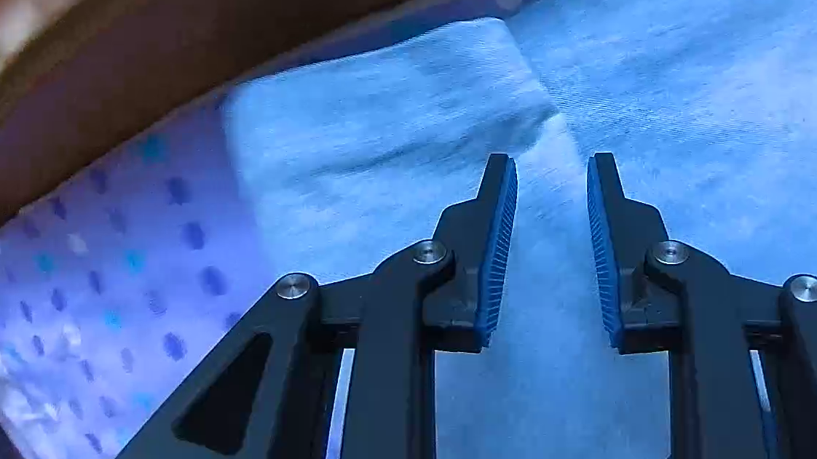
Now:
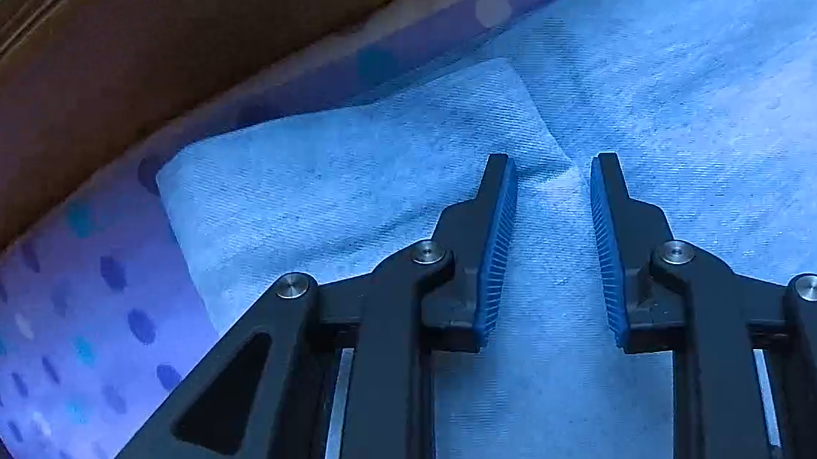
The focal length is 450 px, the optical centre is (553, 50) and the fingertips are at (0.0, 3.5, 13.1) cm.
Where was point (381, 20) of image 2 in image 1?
[415, 1]
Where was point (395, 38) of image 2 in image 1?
[423, 14]
